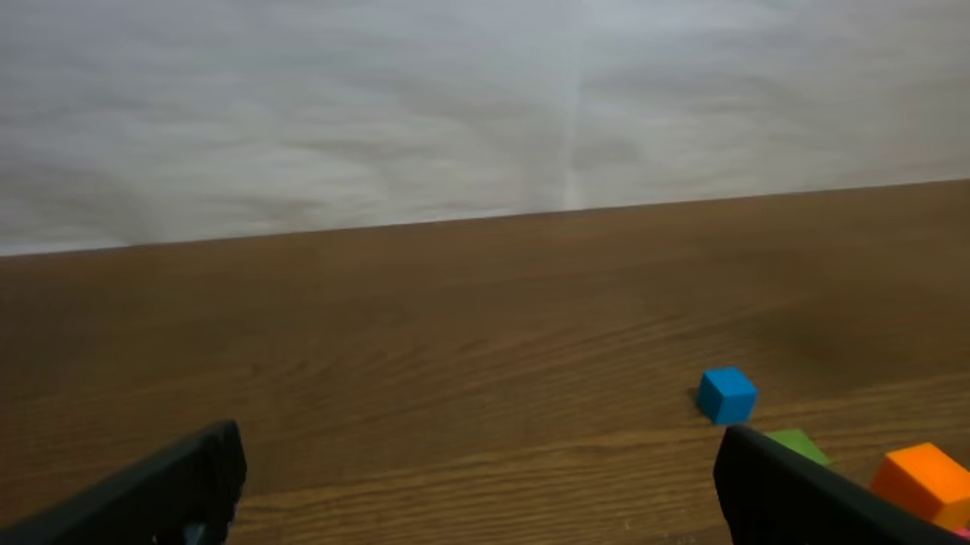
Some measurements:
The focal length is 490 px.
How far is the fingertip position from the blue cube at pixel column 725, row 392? Something like 29.0 centimeters.
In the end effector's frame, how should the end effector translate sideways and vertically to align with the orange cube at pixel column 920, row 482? Move the gripper 20.6 centimeters to the right and 11.8 centimeters down.
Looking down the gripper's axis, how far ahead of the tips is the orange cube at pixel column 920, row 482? That'd be 10.6 centimeters.
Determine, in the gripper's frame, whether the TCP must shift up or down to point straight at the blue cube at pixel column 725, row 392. In the gripper's frame, pointing straight at the blue cube at pixel column 725, row 392 requires the gripper to move down.
